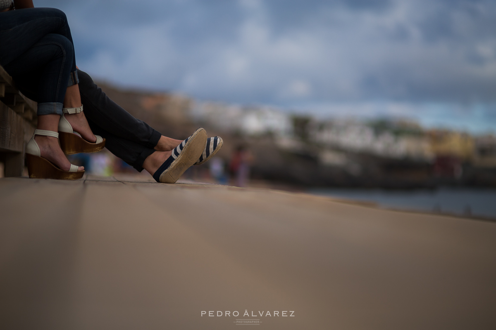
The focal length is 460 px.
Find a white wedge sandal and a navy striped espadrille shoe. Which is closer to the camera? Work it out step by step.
White wedge sandal: pixel (45, 165), depth ≈ 169.0 cm
Navy striped espadrille shoe: pixel (182, 158), depth ≈ 187.0 cm
Compare the depths: 169.0 < 187.0
Closer to the camera: white wedge sandal
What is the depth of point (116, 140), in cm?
194.2
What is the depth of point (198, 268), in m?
1.016
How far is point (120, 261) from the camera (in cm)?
99.7
